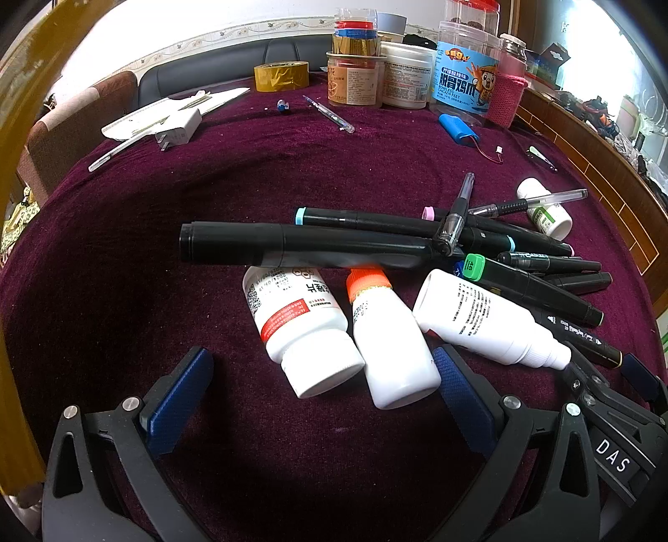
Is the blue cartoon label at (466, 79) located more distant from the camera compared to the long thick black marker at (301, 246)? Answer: Yes
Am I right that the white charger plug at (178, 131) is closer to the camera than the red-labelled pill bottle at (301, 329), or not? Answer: No
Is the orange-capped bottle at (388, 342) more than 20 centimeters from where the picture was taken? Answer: No
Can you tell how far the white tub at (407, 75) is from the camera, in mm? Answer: 270
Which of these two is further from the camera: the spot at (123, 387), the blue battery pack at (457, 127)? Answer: blue battery pack at (457, 127)
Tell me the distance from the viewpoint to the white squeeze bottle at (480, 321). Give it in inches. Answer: 4
